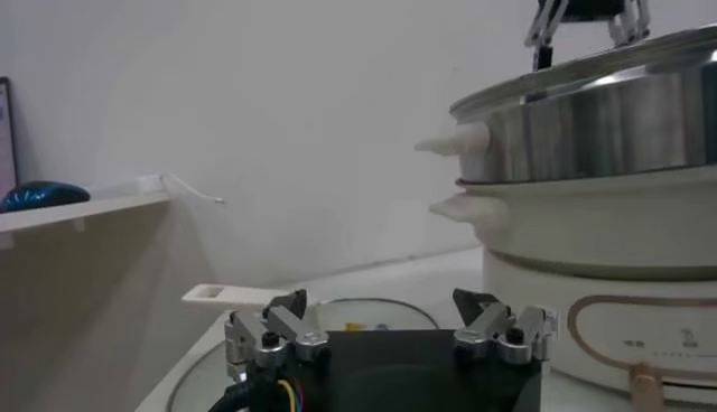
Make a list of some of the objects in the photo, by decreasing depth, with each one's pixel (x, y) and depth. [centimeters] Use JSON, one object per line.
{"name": "black framed monitor", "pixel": [8, 170], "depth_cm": 74.6}
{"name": "white wall shelf", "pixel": [146, 190], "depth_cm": 69.1}
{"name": "blue computer mouse", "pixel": [33, 195], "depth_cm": 49.7}
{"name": "white electric steamer pot", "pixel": [588, 185], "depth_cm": 22.4}

